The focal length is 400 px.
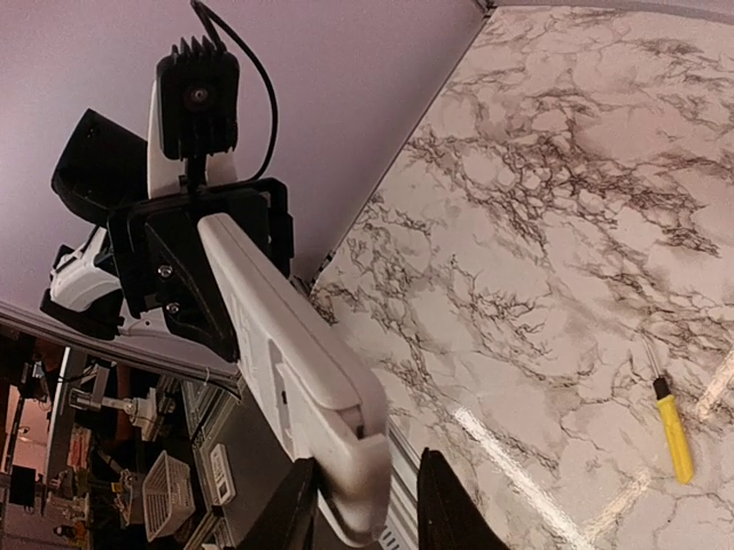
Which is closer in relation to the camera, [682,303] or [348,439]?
[348,439]

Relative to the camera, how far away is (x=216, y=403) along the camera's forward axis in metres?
0.927

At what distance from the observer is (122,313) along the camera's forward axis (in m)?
0.473

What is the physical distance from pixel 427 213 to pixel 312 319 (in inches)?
20.57

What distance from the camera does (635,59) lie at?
0.386 meters

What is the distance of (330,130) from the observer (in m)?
0.708

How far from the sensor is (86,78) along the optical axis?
1.568 ft

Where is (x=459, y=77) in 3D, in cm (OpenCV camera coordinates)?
(18.6, -35.8, 65.2)

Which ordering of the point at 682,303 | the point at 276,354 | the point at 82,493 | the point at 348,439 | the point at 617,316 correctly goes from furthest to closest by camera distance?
the point at 82,493 > the point at 617,316 > the point at 682,303 > the point at 276,354 > the point at 348,439

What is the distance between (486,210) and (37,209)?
28.76 inches

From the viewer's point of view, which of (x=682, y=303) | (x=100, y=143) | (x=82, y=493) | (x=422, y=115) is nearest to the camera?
(x=100, y=143)

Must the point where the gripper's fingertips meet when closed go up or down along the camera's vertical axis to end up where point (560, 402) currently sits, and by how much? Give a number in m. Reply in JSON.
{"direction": "down", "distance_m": 0.082}

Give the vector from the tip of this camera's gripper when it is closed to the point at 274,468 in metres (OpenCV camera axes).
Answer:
(-0.155, 0.308, 0.563)

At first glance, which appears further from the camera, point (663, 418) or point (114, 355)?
point (114, 355)

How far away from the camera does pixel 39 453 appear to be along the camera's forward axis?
8.123ft

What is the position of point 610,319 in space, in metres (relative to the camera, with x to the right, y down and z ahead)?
(0.255, 0.047, 0.343)

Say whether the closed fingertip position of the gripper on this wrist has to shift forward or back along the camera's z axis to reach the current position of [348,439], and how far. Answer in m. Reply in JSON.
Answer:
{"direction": "back", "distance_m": 0.019}

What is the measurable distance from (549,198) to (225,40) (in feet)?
1.849

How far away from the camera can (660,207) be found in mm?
331

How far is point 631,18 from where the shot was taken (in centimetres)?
40.0

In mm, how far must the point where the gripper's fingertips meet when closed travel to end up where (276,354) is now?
38

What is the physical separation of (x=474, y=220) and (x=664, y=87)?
32.1cm

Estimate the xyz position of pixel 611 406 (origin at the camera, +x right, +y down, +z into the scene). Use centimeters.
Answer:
(24.4, 12.9, 31.2)

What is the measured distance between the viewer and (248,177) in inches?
26.79

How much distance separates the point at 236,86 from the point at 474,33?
2.335ft

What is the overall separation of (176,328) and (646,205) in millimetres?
443
